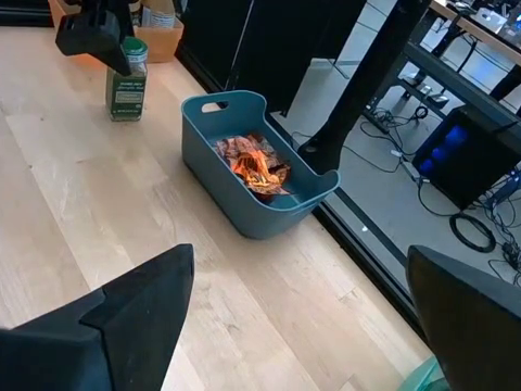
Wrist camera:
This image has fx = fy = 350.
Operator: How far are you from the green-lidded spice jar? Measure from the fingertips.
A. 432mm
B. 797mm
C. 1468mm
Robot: A
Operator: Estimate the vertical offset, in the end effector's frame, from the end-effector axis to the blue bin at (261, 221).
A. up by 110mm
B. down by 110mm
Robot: B
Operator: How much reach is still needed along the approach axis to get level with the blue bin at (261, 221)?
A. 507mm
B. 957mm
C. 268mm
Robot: C
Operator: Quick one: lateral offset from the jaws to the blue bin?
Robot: Left by 17mm.
